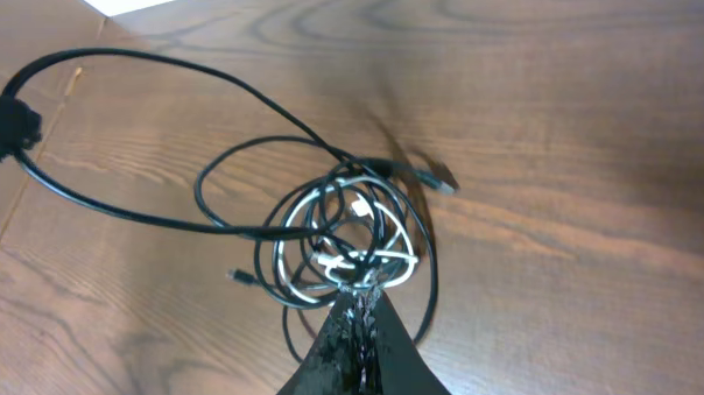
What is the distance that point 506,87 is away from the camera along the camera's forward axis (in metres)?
0.337

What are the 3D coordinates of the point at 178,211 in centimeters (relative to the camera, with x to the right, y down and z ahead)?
(-23.1, 1.9, 50.5)

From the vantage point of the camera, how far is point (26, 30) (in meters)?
0.739

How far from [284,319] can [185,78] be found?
1.417 feet

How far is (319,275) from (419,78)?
22.1 cm

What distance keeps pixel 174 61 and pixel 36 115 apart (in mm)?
507

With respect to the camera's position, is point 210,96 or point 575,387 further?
point 210,96

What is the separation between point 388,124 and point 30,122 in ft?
0.947

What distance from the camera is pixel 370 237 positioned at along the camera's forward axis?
35.6 cm

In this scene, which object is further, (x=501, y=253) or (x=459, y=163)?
(x=459, y=163)

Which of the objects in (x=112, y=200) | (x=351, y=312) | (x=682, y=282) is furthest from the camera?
(x=112, y=200)

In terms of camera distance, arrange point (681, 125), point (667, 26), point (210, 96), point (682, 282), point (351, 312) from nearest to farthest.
point (351, 312), point (682, 282), point (681, 125), point (667, 26), point (210, 96)

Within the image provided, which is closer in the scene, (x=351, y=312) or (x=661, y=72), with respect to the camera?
(x=351, y=312)

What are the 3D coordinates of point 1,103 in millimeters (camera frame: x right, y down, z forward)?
(-143, -39, 152)

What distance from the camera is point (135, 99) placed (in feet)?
2.151

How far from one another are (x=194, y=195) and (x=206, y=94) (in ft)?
0.557

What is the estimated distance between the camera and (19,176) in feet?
2.522

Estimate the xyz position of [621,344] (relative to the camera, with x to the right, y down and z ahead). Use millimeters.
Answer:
(176, 96, 246)

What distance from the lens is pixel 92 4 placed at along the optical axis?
81.5 centimetres

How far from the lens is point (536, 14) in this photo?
345mm

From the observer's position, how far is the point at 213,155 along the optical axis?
505mm

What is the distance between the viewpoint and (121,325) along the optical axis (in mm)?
489

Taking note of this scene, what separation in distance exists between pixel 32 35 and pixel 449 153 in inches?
34.72
